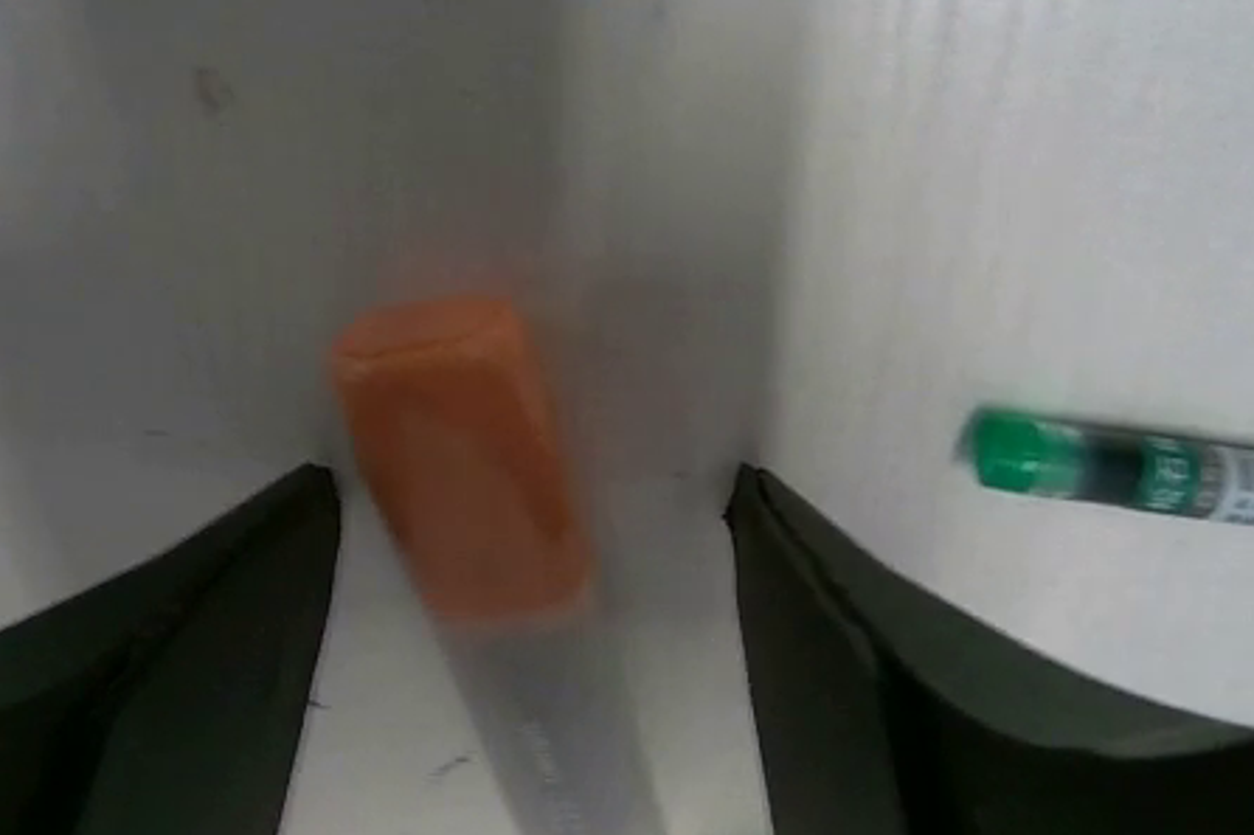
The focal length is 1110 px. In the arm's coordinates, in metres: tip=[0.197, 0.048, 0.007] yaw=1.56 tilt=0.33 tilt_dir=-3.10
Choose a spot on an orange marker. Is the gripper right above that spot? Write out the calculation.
Orange marker: at (440, 380)
Going straight down, the gripper lands at: (533, 485)
Error right in the image ≈ -0.008 m
Error up in the image ≈ 0.027 m
Image right, in the arm's axes = (cos(yaw), sin(yaw)) = (cos(1.56), sin(1.56)) = (0.011, 1.000)
Image up, in the arm's axes = (-sin(yaw), cos(yaw)) = (-1.000, 0.011)
Move = error right · image right + error up · image up = -0.008 · (0.011, 1.000) + 0.027 · (-1.000, 0.011) = (-0.027, -0.008) m
Goal = tip + move = (0.197, 0.048) + (-0.027, -0.008) = (0.170, 0.040) m
Distance to move = √((-0.027)² + (-0.008)²) = 0.028 m
Lined up (within 0.02 m)? 0.028 ≥ 0.02, so no
